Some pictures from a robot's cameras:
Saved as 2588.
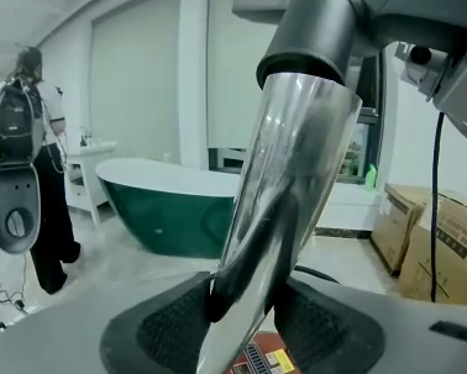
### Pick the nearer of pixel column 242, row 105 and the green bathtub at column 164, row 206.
green bathtub at column 164, row 206

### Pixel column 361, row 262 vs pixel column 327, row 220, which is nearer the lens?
pixel column 361, row 262

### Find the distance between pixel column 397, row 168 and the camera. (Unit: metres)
1.23

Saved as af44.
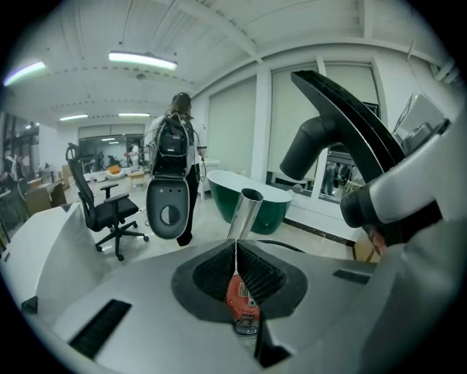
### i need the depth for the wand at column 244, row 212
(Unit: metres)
0.14

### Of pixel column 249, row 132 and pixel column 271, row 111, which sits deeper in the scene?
pixel column 249, row 132

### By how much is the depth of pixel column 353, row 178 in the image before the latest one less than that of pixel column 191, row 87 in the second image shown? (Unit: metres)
0.54

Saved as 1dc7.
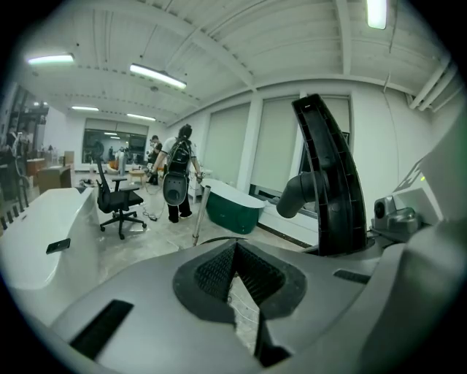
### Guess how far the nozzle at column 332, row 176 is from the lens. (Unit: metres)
0.10

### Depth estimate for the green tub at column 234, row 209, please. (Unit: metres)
1.59

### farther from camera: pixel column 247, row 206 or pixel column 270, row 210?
pixel column 270, row 210

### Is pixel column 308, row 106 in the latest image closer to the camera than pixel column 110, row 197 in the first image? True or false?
true

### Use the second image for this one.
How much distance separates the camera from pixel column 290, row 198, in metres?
1.24

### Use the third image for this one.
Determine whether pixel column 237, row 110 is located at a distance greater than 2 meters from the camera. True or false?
true

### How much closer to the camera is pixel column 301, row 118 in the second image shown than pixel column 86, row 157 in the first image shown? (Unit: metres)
0.20

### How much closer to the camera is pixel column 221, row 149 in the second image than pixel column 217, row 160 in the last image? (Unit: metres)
0.37

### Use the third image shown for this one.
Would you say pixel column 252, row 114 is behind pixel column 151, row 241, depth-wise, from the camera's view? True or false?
true

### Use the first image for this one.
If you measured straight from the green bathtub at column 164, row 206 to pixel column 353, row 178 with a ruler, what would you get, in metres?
1.72

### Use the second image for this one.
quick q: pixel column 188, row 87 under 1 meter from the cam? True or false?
false

